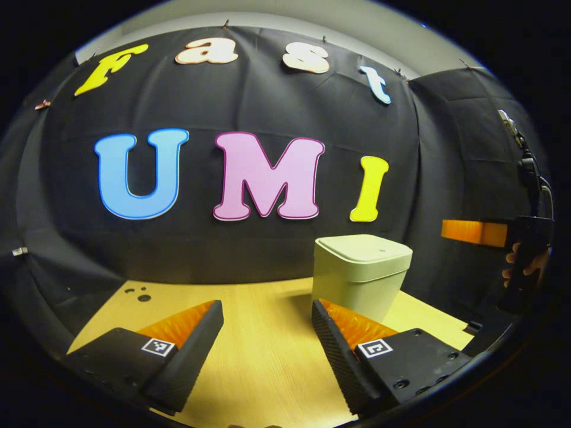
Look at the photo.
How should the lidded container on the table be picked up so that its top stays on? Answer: Grip the body, not the lid.
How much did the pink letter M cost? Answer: Can't tell from the photo.
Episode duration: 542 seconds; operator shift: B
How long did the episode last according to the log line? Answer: The episode lasted 542 seconds.
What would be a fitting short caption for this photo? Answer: Gripper facing colourful letters on black cloth
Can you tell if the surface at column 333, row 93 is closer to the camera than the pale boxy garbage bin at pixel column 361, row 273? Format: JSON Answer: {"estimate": false}
